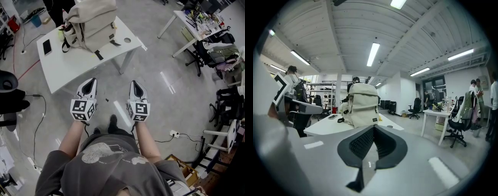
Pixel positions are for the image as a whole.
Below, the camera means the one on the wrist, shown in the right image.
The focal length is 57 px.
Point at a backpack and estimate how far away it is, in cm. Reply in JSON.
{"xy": [362, 105], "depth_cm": 47.6}
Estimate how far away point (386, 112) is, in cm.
396.4
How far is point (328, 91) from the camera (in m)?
2.502
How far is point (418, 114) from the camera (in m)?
3.105
